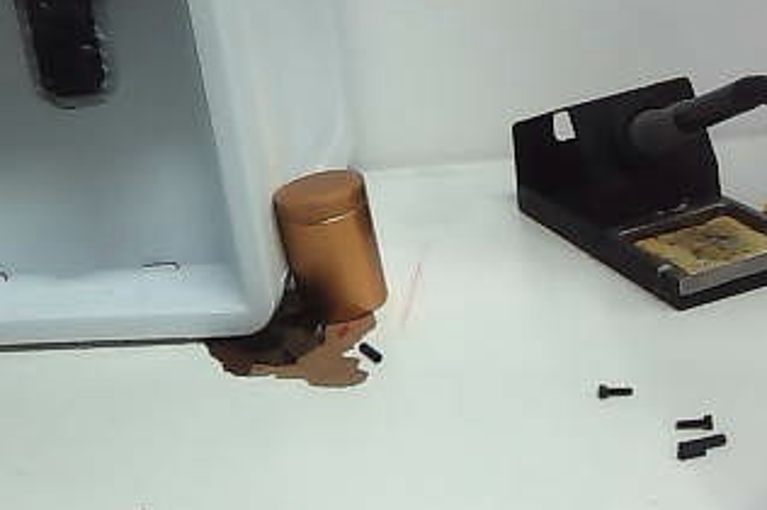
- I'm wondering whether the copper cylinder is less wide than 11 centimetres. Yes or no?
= Yes.
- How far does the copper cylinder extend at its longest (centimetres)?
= 8
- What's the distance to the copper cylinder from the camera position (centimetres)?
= 55
